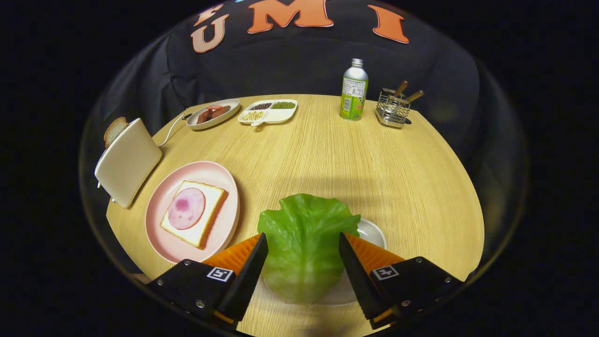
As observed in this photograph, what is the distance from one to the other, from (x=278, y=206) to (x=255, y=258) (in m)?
0.117

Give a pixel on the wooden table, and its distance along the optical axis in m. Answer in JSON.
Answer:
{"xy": [374, 173], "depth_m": 0.249}

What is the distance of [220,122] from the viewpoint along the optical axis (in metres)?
0.382

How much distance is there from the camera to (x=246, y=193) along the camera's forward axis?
9.02 inches

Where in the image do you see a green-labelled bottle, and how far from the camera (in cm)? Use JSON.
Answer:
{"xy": [354, 91], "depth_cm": 28.4}

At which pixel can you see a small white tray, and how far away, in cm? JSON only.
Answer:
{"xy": [373, 232], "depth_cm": 16.0}

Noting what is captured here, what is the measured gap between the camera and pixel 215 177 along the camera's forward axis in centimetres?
23.1

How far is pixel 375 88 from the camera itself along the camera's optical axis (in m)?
0.480

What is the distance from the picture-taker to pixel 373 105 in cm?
43.7

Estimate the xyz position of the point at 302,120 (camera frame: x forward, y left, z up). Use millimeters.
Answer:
(361, 3, 155)

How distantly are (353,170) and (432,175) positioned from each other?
18.5cm

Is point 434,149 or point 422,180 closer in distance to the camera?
point 422,180

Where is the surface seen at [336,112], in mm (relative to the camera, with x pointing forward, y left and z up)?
(386, -91, 196)

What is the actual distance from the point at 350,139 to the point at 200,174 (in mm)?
308

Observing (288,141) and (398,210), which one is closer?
(398,210)

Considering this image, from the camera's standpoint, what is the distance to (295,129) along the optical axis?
0.336 meters

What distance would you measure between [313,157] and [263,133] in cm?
14.6

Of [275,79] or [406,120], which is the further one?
[275,79]

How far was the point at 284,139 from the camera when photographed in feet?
1.031

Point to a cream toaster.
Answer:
[127, 161]

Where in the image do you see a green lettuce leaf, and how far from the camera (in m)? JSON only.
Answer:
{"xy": [302, 220], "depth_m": 0.146}

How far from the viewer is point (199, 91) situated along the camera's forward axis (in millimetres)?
689

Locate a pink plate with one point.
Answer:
(161, 237)
